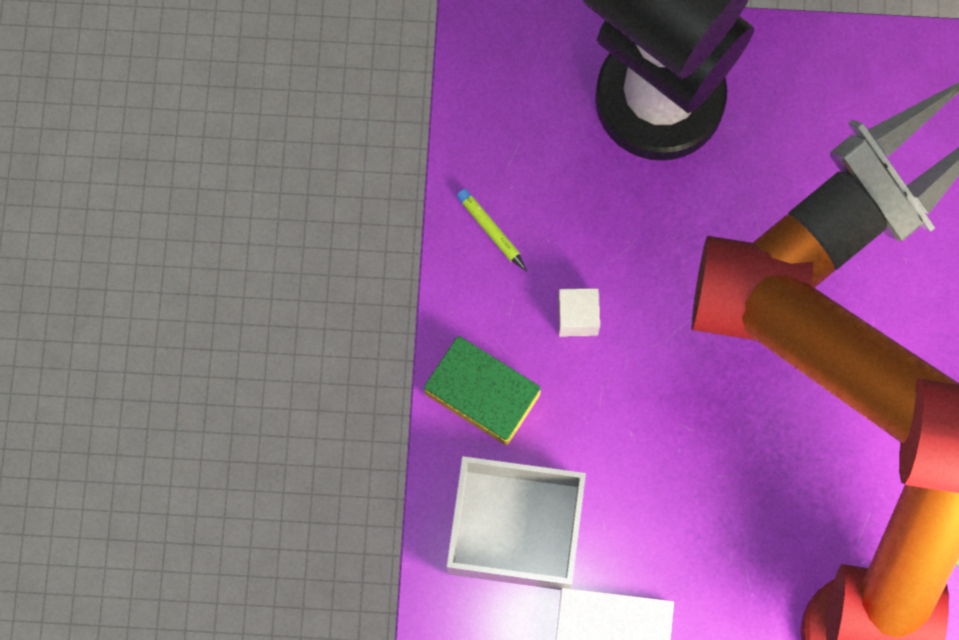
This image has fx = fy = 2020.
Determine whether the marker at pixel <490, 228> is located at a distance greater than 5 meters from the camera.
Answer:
no
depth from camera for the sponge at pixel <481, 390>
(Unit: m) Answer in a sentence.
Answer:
That's 2.06 meters.
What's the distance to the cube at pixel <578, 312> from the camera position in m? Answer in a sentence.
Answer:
It's 2.07 meters away.
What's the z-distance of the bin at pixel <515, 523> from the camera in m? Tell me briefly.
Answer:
Around 2.06 meters.
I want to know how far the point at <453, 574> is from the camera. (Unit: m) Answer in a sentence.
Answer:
I'd say 2.04 meters.
